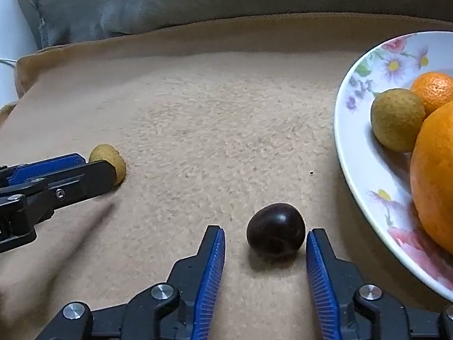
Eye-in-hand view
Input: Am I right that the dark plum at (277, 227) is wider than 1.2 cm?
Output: yes
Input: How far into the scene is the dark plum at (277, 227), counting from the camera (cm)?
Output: About 11.7 cm.
